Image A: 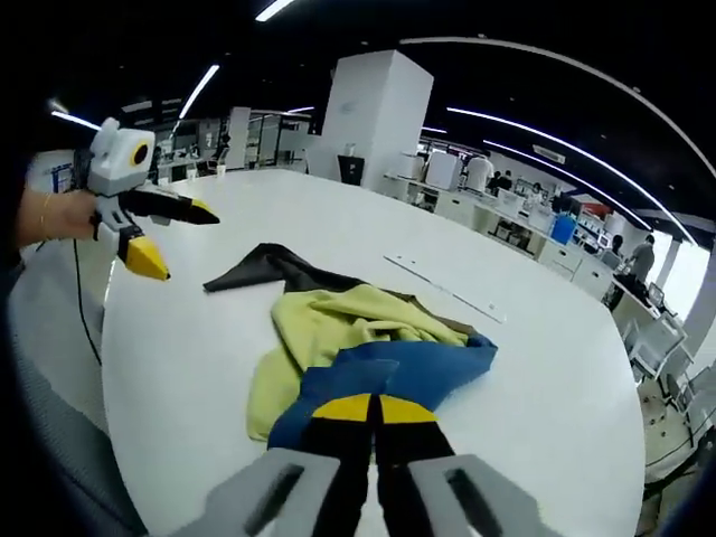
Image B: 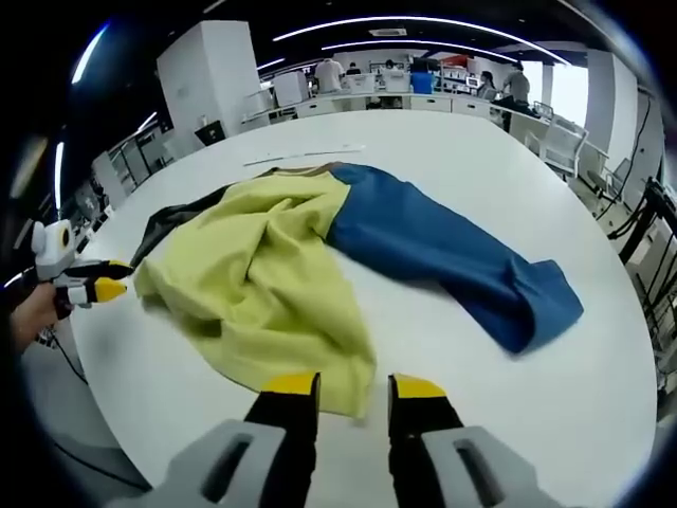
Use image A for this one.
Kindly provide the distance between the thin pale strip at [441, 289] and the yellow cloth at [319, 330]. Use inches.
It comes to 10.5 inches.
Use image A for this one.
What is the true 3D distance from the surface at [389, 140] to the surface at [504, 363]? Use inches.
Approximately 120.6 inches.
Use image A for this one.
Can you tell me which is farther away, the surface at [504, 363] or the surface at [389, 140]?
The surface at [389, 140], I'd say.
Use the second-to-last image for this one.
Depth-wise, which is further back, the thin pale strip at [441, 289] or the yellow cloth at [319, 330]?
The thin pale strip.
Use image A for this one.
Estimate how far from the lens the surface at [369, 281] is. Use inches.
16.9 inches.
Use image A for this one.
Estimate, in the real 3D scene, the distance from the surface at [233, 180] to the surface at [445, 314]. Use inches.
Looks like 55.2 inches.
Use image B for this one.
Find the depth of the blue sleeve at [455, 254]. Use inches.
7.2 inches.
